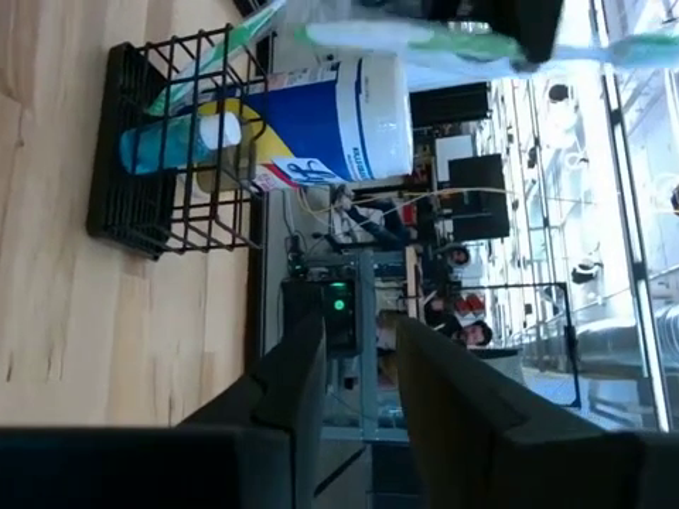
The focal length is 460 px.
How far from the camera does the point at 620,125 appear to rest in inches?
169.37

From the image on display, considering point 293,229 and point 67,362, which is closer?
point 67,362

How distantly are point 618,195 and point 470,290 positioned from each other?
5.671 feet

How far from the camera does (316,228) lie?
3.833 metres

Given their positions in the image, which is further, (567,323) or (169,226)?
(567,323)

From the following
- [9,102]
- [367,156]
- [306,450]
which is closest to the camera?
[306,450]

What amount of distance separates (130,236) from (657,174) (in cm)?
467.3

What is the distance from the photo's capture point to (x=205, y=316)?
1.517ft

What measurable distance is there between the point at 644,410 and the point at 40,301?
534.4cm

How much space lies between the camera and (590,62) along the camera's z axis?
8.64 inches

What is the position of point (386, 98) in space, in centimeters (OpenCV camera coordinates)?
(3.8, -12.6, 37.3)

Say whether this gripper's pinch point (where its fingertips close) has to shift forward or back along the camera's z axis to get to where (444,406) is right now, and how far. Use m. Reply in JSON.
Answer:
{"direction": "back", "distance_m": 0.034}

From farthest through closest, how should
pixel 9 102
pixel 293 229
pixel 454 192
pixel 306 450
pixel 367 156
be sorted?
pixel 454 192
pixel 293 229
pixel 367 156
pixel 9 102
pixel 306 450

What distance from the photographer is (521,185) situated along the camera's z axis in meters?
4.625

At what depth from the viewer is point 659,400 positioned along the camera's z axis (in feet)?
13.302

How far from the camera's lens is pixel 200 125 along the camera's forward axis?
31.2 cm

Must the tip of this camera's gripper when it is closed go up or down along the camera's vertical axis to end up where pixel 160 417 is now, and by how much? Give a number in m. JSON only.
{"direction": "down", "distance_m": 0.120}

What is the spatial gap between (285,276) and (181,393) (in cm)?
277.4

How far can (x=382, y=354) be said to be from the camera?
3197 millimetres

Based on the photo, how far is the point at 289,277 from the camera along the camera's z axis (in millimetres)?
3249

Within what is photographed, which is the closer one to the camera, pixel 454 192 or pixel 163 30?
pixel 163 30

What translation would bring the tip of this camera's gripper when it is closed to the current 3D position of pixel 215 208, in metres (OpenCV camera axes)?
(-0.085, -0.049, 0.183)

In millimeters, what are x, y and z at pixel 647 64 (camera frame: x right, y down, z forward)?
(136, -84, 209)

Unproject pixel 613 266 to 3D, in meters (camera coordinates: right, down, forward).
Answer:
(2.474, 0.109, 4.266)

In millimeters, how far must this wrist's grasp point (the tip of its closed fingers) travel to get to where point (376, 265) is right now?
3369

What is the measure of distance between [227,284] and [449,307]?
10.539ft

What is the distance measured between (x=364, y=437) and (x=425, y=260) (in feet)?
4.482
